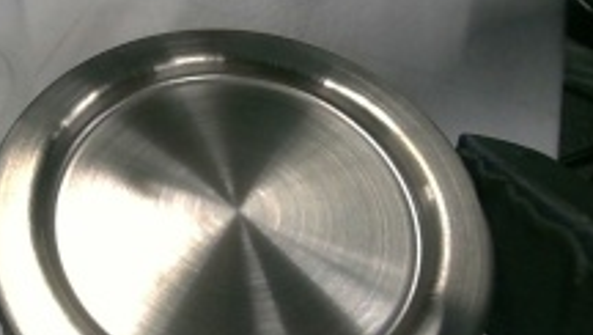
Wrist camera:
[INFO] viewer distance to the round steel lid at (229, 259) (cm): 8
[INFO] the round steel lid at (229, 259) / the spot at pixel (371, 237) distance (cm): 2
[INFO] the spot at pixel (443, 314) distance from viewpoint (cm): 8
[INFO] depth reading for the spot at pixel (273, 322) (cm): 8
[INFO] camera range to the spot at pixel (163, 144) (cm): 9
